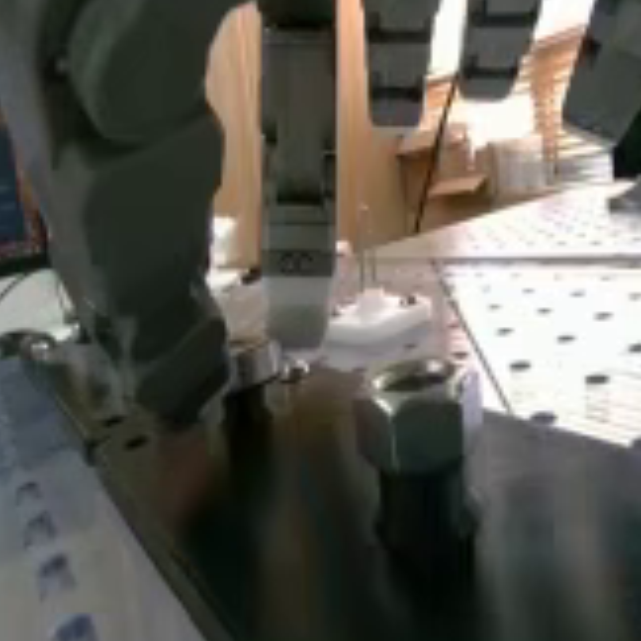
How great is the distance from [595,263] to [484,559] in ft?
0.750

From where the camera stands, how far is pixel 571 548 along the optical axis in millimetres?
76

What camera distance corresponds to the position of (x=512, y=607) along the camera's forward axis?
69 mm

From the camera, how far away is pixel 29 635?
0.101 meters

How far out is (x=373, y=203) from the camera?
11.005 feet

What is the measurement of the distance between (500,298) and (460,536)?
0.171 meters

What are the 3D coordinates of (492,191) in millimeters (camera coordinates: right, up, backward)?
(944, 532, -2888)

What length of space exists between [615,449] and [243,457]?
80mm

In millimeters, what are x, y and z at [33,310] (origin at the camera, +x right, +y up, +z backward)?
(-554, 15, -1101)

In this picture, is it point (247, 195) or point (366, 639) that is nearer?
point (366, 639)

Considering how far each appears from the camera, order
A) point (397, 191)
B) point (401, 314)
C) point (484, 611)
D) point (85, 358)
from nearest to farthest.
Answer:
point (484, 611), point (401, 314), point (85, 358), point (397, 191)

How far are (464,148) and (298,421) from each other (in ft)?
10.590

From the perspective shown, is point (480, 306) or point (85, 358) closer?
point (480, 306)

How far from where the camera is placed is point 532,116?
2.811 meters

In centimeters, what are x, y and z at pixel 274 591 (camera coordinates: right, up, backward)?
(-0.7, -3.1, -8.4)

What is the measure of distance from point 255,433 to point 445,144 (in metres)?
3.280

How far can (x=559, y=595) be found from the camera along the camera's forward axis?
69 millimetres

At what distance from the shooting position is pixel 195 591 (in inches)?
3.52

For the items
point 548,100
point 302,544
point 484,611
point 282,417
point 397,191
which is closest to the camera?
point 484,611

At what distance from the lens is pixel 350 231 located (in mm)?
3265

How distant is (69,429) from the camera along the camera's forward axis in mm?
187

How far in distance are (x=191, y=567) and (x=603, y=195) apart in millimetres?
575

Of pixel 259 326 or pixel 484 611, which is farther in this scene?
pixel 259 326
